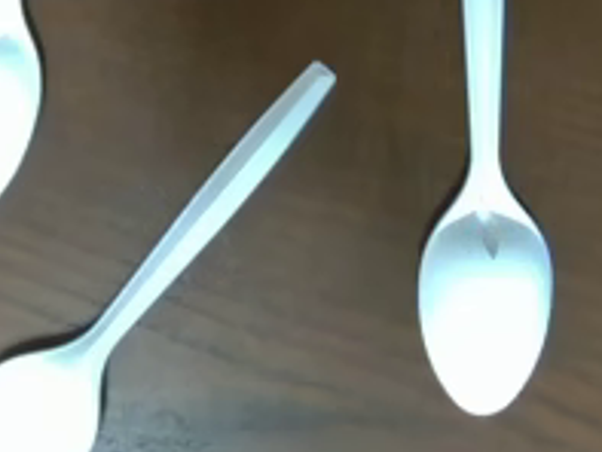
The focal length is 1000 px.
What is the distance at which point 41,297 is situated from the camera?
0.909ft

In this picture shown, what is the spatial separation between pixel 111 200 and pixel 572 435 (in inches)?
5.83

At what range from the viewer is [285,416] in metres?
0.28

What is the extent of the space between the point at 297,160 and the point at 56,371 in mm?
90

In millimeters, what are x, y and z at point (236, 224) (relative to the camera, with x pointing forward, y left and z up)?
(280, 19, 0)

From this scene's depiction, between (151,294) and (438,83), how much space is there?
100 millimetres

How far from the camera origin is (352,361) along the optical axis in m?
0.28

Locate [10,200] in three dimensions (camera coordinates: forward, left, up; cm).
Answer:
(27.5, 8.2, 0.7)

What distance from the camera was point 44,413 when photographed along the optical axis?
27.6 centimetres

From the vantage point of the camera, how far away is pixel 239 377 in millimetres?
282

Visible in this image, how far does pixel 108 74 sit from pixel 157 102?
0.051 feet

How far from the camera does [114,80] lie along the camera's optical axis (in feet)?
0.91

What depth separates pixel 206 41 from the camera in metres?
0.28

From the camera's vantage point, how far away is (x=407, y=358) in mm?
285

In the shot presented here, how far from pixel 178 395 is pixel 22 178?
75 millimetres

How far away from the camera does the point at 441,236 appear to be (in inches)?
11.16

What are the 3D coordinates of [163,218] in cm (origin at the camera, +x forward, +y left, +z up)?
(27.9, 3.9, 0.2)
